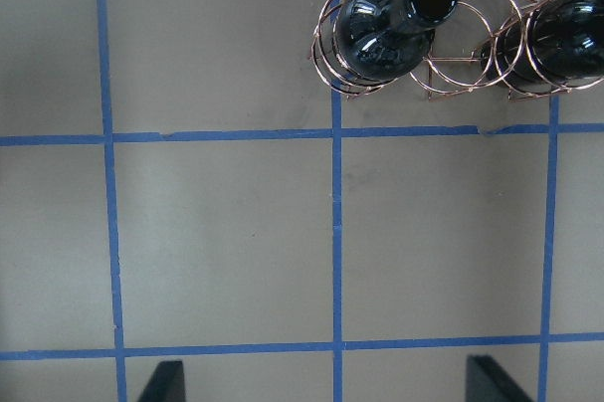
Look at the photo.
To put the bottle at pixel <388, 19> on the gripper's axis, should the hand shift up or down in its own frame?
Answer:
up
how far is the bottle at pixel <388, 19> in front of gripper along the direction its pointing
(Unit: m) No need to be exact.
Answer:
roughly 0.15 m
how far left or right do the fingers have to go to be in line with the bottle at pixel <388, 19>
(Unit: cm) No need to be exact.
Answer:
right by 5 cm
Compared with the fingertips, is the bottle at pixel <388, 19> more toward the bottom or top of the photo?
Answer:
top
